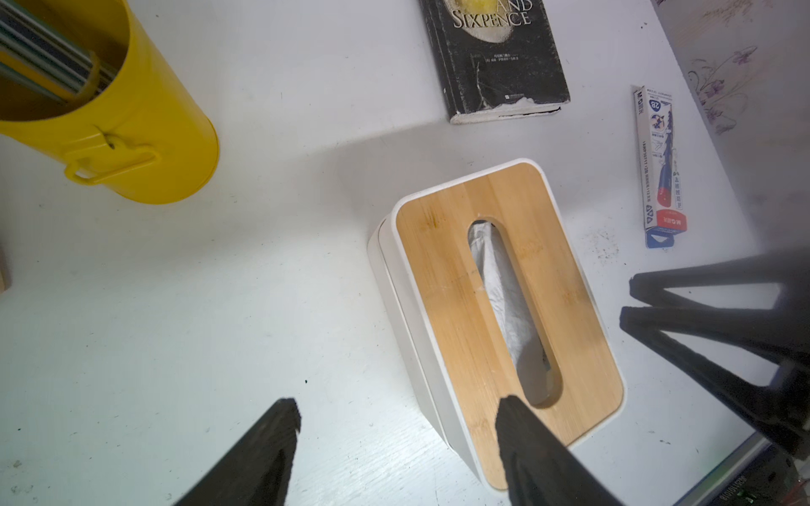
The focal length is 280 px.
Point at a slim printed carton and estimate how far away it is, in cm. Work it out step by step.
Pixel: (661, 167)
Opposite edges: (654, 89), (667, 247)
Span in the image = √((667 − 654)² + (247 − 89)²) = 159 px
True span ≈ 19.7 cm
Distance from the camera = focal length × true span ÷ span in the image = 280 × 19.7 ÷ 159 = 34.7 cm
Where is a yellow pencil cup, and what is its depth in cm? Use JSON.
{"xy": [145, 132], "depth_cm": 16.5}
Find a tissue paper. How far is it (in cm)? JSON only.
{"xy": [504, 297], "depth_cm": 21.5}
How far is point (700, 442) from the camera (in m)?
0.33
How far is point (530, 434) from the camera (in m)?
0.07
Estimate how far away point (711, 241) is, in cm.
38.5
